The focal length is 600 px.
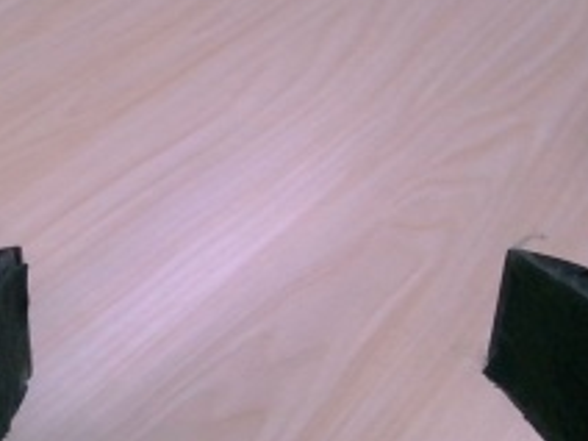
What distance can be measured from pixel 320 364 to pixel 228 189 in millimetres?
101

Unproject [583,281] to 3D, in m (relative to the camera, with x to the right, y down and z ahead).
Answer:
(0.039, 0.008, 0.088)

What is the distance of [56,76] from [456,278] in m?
0.24

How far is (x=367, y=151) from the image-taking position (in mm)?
345

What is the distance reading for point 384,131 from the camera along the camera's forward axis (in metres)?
0.35

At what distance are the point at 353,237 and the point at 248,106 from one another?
9.9cm

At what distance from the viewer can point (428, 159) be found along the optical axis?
1.146 ft

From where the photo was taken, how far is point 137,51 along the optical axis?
35.6 centimetres

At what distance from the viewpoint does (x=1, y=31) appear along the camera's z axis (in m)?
0.34

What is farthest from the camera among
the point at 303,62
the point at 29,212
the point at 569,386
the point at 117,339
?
the point at 303,62

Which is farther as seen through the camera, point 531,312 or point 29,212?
point 29,212

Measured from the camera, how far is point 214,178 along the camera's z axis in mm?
315

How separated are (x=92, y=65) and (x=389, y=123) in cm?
17.6

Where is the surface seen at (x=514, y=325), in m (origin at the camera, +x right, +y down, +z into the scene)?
(0.033, 0.016, 0.098)

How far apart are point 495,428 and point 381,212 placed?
116 mm

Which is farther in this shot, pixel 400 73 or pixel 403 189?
pixel 400 73

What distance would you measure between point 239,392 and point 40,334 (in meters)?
0.09

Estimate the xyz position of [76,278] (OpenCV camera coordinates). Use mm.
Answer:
(-101, 27, 269)

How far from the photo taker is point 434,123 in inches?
14.38

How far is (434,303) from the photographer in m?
0.30

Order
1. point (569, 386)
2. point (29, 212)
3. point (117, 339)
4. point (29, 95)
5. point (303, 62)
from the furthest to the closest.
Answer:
1. point (303, 62)
2. point (29, 95)
3. point (29, 212)
4. point (117, 339)
5. point (569, 386)

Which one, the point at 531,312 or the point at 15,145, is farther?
the point at 15,145

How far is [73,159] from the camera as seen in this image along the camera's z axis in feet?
1.00
